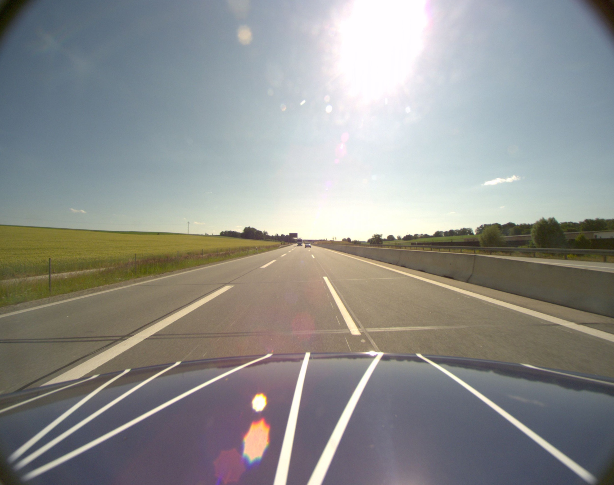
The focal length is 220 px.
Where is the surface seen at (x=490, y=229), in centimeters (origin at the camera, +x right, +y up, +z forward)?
(6194, 510, 7328)

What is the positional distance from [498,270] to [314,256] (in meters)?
18.5

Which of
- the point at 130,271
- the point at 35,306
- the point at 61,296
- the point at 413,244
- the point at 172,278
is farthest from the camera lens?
the point at 413,244

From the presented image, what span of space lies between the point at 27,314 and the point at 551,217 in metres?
89.2

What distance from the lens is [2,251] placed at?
27.6 m

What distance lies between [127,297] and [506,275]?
470 inches

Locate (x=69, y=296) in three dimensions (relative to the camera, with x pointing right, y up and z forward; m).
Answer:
(-9.15, -1.97, 8.25)

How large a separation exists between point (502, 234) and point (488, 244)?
4.78 meters

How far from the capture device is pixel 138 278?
11819 millimetres

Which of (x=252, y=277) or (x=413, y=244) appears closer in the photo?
(x=252, y=277)

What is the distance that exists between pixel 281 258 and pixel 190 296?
16.1m

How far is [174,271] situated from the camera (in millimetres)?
15255

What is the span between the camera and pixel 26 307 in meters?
6.83

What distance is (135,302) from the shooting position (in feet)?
21.6

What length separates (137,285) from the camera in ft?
32.0

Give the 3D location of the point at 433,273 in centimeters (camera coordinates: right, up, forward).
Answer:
(567, -128, 972)

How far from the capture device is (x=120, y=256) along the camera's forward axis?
28.6 meters

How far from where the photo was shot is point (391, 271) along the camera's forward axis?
1141 cm

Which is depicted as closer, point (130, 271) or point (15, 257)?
point (130, 271)

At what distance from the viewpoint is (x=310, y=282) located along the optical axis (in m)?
8.93

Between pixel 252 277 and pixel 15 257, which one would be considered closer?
pixel 252 277

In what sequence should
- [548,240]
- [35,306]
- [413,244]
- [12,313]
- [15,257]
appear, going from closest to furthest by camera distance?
[12,313]
[35,306]
[15,257]
[413,244]
[548,240]

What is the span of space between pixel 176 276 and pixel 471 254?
2705 centimetres
